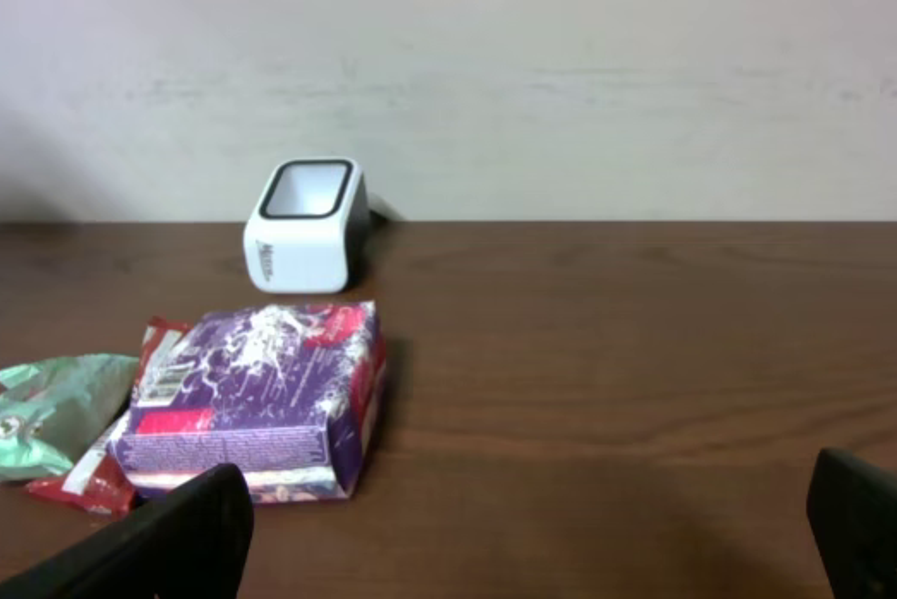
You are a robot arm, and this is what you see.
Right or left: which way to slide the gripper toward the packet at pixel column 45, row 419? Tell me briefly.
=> It's left for the packet at pixel column 45, row 419.
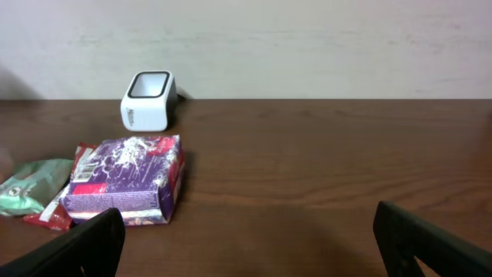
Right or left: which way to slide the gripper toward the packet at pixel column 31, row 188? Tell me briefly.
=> It's left for the packet at pixel column 31, row 188.
